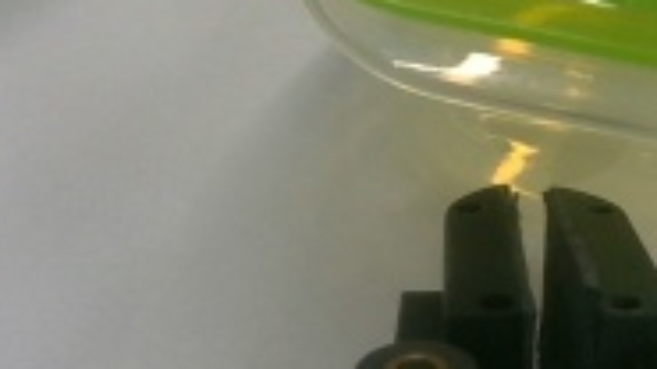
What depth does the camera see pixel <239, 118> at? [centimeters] 14.0 cm
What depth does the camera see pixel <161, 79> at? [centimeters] 14.6 cm
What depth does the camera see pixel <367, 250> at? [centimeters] 12.5 cm
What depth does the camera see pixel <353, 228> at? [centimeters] 12.7 cm
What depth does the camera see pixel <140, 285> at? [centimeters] 12.6 cm
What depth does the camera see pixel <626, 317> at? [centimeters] 7.4 cm
